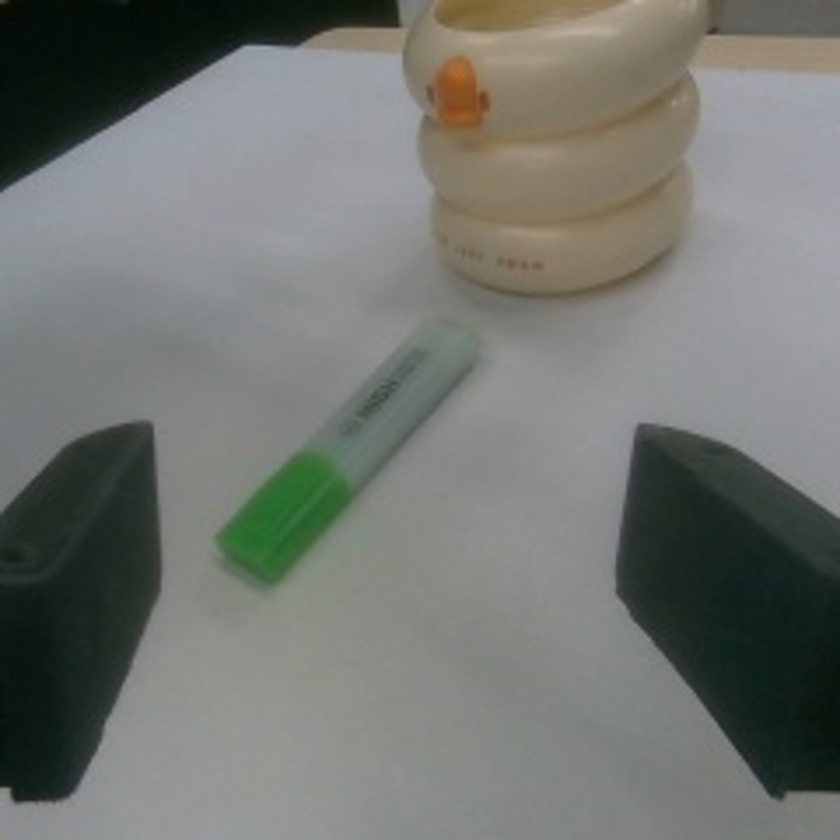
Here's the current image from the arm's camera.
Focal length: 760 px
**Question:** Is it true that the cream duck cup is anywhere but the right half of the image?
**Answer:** no

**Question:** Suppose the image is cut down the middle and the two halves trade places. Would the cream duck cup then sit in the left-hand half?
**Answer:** yes

